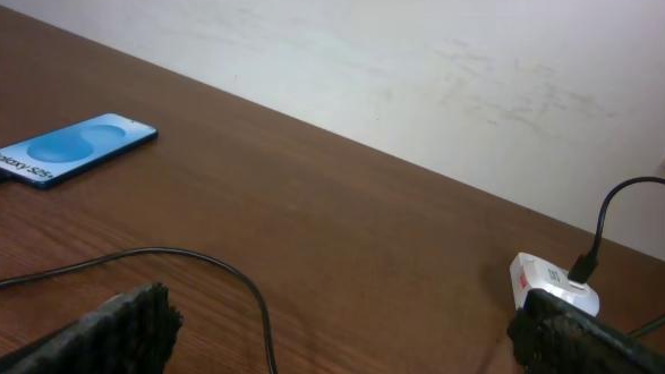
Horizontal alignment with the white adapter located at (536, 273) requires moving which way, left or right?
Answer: Right
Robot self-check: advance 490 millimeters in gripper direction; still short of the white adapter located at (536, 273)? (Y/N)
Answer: N
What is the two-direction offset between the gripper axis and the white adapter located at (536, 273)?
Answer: Right 179 millimeters / down 166 millimeters
